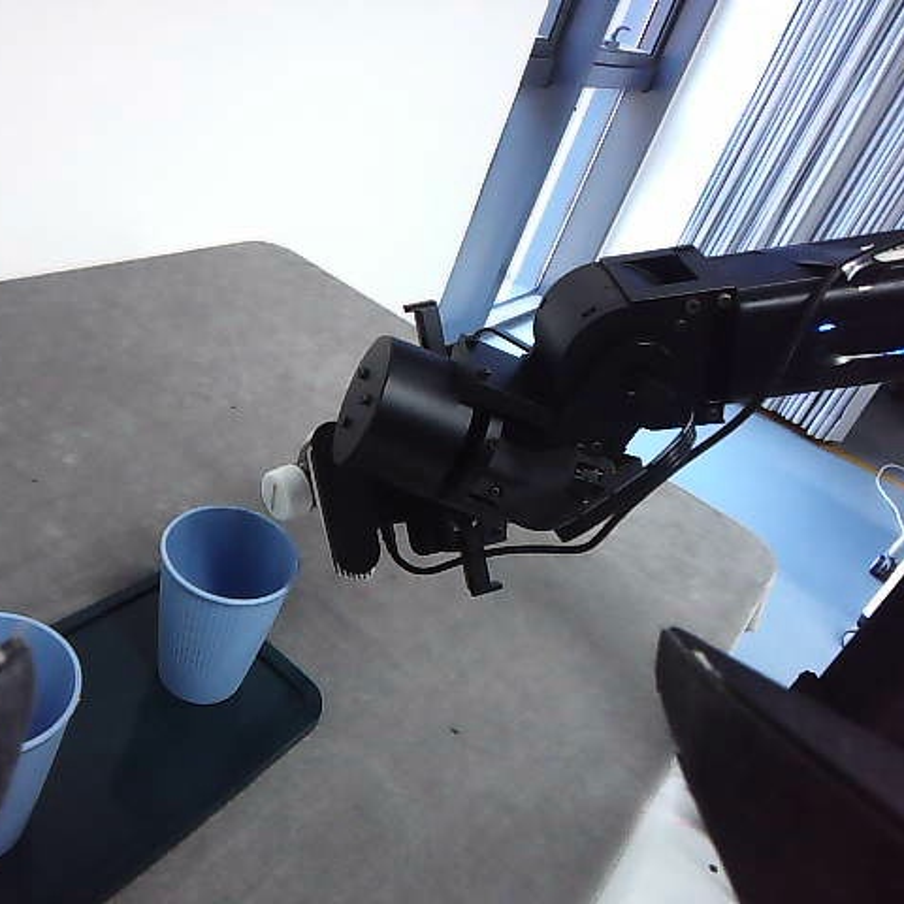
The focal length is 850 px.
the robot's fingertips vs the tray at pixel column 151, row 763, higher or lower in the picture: Higher.
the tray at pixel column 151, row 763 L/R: Left.
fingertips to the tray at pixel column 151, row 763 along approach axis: 12.2 in.
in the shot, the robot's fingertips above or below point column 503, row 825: Above.
